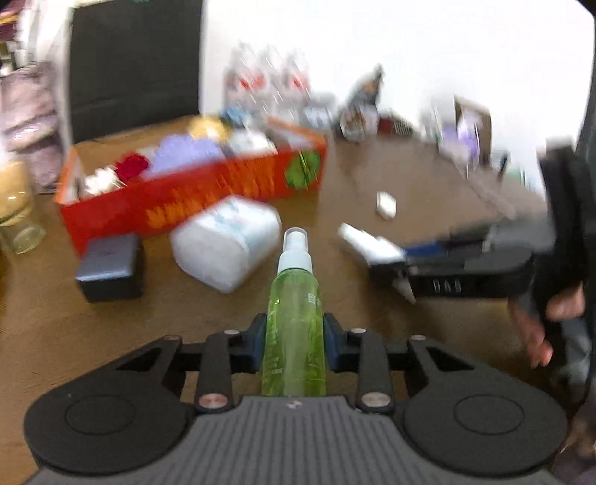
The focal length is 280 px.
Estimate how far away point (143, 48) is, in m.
0.320
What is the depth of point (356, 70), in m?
0.680
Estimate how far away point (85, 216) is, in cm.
20.1
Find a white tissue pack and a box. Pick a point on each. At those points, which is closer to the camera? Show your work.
White tissue pack: pixel (220, 244), depth ≈ 20.6 cm
Box: pixel (145, 207), depth ≈ 24.2 cm
Compare the depths: 20.6 < 24.2
Closer to the camera: white tissue pack
